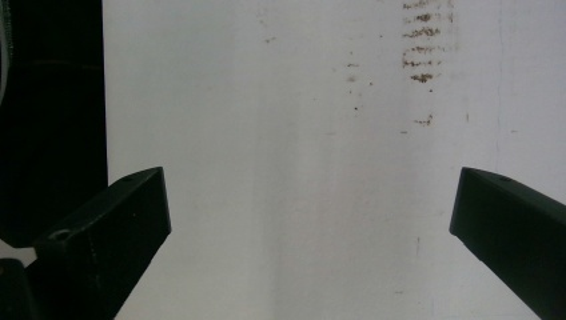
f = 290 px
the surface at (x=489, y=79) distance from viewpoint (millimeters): 222
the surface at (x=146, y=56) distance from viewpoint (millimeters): 213
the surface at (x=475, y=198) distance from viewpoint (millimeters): 85
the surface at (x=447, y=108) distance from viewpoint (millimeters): 222
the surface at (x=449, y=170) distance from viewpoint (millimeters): 224
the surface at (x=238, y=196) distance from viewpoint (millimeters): 220
